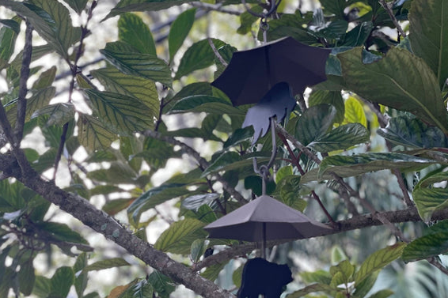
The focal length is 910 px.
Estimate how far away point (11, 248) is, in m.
1.279
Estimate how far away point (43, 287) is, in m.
1.303
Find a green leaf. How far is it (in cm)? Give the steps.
Pixel: (371, 163)
Endpoints: (319, 167), (434, 160)
Span in pixels = √((434 - 319)² + (167 - 160)²) = 115 px
True span ≈ 10.6 cm
Distance = focal length × true span / span in pixels = 910 × 10.6 / 115 = 83.9 cm
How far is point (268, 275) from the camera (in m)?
0.813
